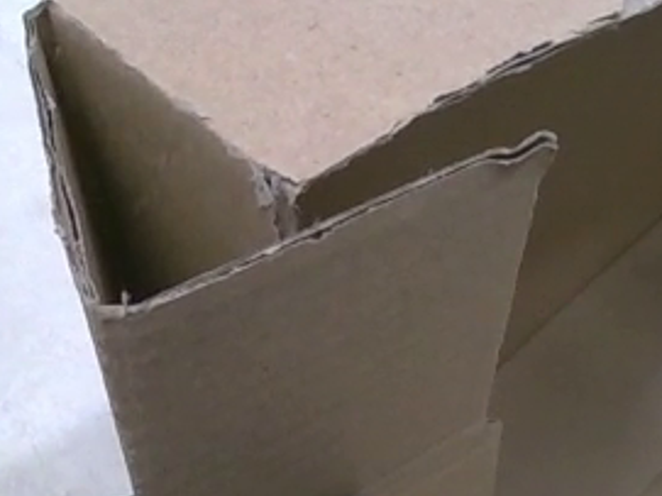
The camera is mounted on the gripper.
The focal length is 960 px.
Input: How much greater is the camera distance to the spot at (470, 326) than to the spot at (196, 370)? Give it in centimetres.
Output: 2.8 centimetres
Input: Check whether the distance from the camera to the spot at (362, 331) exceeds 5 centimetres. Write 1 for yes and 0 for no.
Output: 1
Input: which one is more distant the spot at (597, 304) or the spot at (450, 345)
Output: the spot at (597, 304)
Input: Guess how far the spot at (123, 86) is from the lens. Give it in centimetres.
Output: 12.7 centimetres
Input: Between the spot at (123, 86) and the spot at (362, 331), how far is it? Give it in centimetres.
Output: 4.5 centimetres
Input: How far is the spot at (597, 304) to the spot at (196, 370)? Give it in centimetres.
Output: 26.0 centimetres
